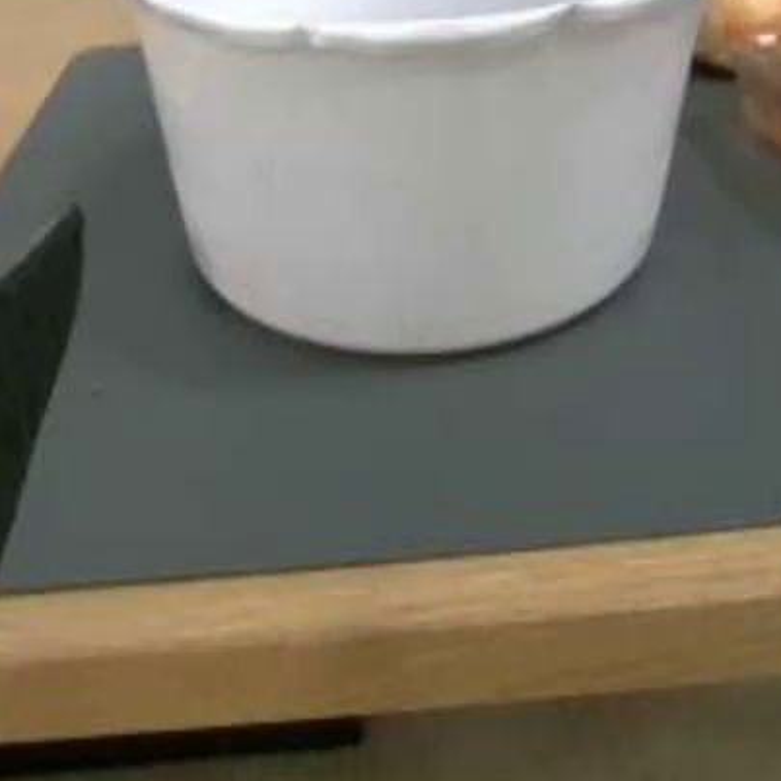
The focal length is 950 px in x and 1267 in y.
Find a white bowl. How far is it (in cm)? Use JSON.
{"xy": [420, 94], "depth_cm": 27.9}
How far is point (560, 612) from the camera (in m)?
0.255
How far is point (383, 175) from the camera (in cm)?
29.2
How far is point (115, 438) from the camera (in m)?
0.310
